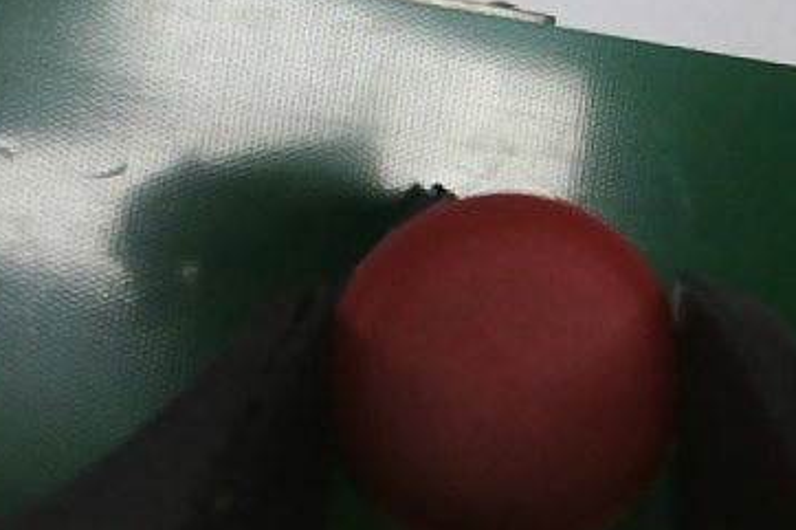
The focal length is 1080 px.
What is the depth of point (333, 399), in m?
0.116
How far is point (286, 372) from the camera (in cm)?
9.9
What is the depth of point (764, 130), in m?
0.201
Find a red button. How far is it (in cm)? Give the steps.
Location: (509, 355)
Opposite edges: (335, 380), (673, 380)
Apparent span = 673 − 335 = 338 px
Real span ≈ 3.6 cm
Distance = focal length × real span / apparent span = 1080 × 3.6 / 338 = 11.5 cm
